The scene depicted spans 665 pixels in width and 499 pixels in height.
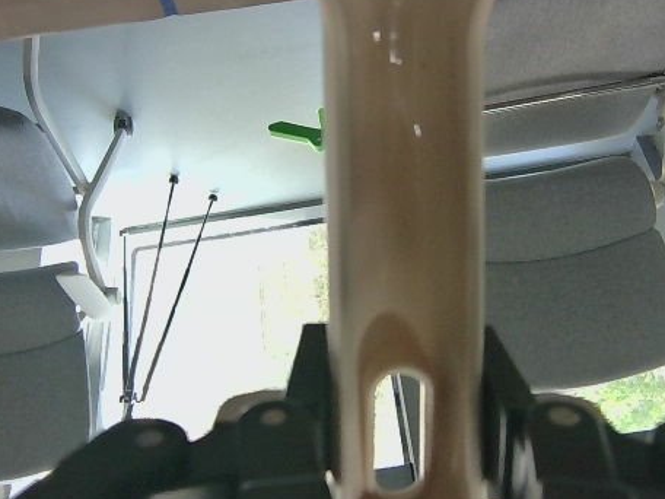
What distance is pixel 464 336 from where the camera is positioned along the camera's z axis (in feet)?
0.435

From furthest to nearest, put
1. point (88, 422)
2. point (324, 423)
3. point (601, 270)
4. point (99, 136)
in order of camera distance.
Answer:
1. point (99, 136)
2. point (88, 422)
3. point (601, 270)
4. point (324, 423)

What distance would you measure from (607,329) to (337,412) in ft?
3.218

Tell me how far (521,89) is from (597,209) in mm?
228

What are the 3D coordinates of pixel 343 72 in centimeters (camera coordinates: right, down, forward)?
(0.2, -3.4, 12.9)

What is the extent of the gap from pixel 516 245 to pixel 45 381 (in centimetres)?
86.5

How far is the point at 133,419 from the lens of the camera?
4.28 inches

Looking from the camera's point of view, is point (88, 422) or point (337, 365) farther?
point (88, 422)

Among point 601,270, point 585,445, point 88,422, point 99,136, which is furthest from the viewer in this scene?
point 99,136

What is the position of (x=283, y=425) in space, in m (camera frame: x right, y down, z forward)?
(-0.008, 0.027, 0.107)

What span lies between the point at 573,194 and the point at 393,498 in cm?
101.8

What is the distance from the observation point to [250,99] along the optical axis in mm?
1486

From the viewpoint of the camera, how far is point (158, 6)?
469 mm

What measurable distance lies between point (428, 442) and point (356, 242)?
0.138ft

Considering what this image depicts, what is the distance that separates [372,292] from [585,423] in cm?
4.5

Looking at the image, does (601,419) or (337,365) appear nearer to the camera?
(601,419)

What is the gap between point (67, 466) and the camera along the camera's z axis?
98mm

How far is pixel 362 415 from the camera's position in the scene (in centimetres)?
13.5

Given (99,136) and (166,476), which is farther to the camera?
(99,136)

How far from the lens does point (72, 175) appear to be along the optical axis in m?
1.209

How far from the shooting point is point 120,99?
1.440m

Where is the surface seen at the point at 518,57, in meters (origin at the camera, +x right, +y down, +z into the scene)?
(0.269, -0.278, 0.959)

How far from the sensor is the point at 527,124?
108.2 cm
